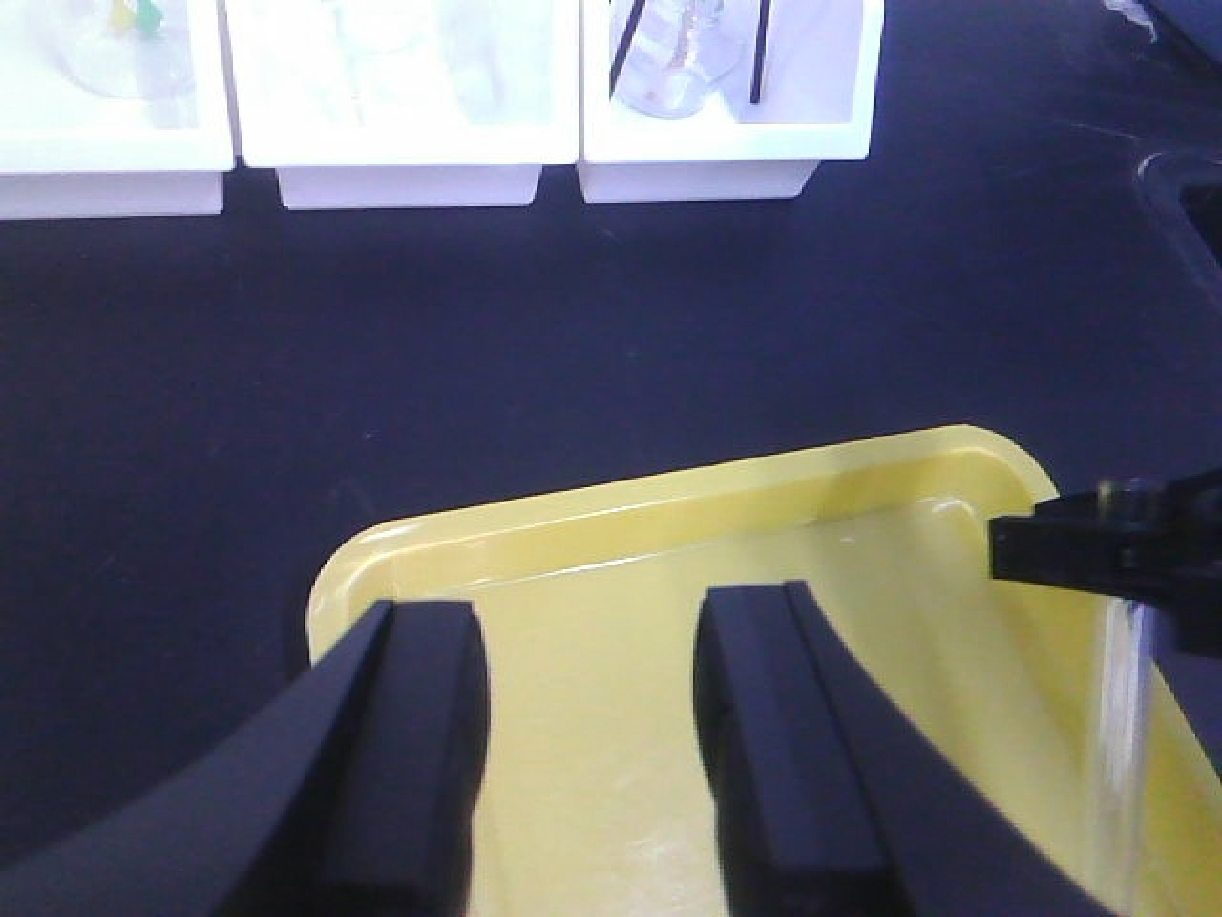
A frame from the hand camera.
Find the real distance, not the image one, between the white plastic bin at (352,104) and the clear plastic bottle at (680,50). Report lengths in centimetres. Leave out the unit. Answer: 18.7
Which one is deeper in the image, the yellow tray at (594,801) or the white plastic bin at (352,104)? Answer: white plastic bin
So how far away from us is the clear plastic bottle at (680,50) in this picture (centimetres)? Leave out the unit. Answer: 53.8
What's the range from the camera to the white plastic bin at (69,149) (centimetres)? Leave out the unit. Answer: 40.6
